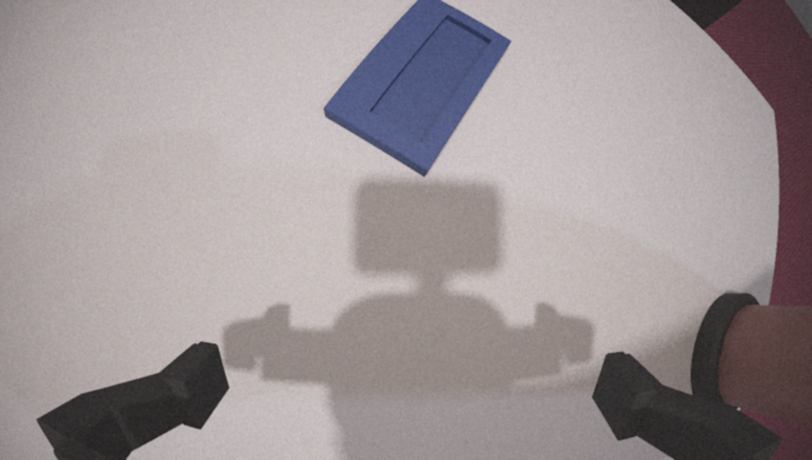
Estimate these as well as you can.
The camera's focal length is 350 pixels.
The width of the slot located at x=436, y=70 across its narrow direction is 2.8 cm.
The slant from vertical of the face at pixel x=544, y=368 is 90 degrees.
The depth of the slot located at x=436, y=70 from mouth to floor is 0.4 cm.
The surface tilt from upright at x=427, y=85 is 90 degrees.
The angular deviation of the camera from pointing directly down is 10 degrees.
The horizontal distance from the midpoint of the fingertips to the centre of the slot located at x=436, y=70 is 13.1 cm.
